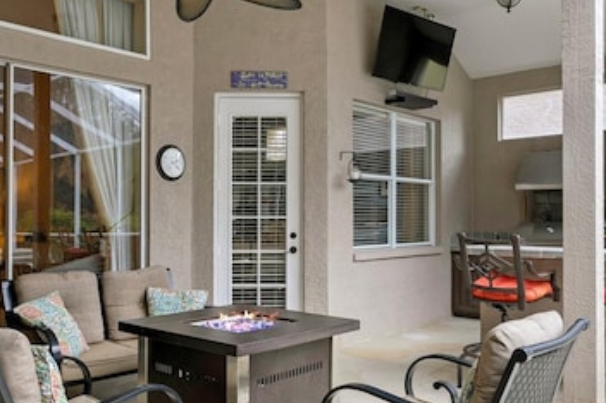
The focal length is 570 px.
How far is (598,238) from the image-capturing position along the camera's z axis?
3.20 meters

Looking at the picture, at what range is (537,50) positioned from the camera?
7110mm

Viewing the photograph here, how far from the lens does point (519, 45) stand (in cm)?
712

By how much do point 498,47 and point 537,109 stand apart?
94 centimetres

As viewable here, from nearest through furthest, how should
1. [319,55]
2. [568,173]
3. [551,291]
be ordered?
[568,173] → [551,291] → [319,55]

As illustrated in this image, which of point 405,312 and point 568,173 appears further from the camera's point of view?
point 405,312

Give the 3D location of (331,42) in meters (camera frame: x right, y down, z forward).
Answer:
(0.27, -1.56, 5.67)

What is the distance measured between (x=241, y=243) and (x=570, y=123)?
328cm

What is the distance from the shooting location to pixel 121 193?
16.8 ft

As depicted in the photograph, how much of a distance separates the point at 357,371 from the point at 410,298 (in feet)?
6.82

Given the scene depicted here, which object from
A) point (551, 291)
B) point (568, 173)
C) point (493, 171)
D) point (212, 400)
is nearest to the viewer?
point (212, 400)

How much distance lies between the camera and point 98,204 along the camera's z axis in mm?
4942

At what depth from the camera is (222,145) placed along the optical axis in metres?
5.62

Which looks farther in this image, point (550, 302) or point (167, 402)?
point (550, 302)

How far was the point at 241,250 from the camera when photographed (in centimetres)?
563

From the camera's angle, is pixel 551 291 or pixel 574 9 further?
pixel 551 291

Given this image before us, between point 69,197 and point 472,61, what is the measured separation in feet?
17.5

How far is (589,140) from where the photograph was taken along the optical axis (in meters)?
3.20

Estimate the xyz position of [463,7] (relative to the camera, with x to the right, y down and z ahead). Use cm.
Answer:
(183, -221, 666)

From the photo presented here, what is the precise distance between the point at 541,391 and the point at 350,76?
14.0 ft

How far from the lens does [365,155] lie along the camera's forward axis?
6.24m

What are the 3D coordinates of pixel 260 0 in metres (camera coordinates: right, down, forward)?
(-0.24, -1.10, 3.19)

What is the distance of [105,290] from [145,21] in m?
2.55
